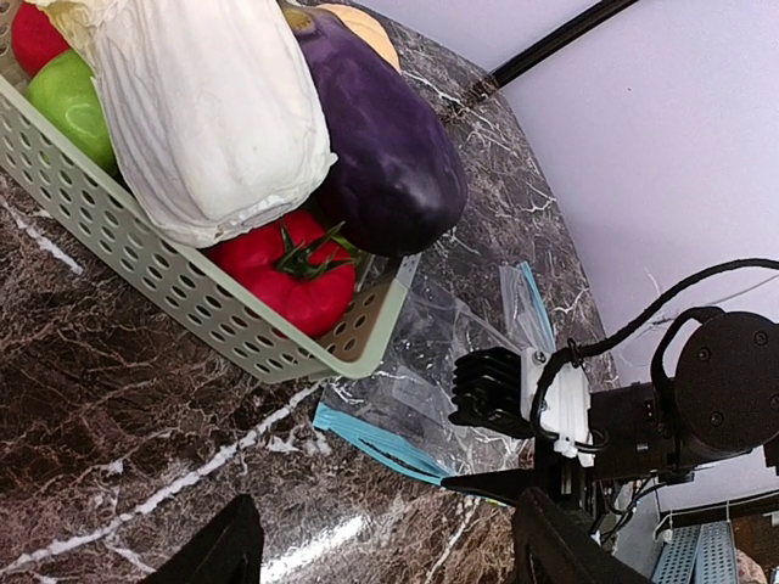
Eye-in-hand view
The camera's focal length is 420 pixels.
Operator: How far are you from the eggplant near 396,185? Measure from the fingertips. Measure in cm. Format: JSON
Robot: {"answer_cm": 12.8}
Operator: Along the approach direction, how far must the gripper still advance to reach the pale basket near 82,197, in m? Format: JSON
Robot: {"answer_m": 0.089}
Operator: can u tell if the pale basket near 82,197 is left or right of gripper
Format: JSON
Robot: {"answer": "left"}
